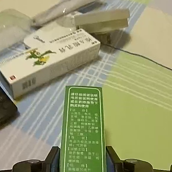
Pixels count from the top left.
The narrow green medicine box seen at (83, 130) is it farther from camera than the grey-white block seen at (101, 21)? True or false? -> false
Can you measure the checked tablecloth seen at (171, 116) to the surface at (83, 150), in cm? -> They're about 16.1 cm apart.
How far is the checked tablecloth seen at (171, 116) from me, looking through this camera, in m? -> About 0.241 m.
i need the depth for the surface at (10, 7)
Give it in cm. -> 36.1 cm from the camera.
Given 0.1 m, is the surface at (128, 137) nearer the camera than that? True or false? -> false
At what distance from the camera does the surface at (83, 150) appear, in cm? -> Roughly 11.6 cm from the viewpoint.
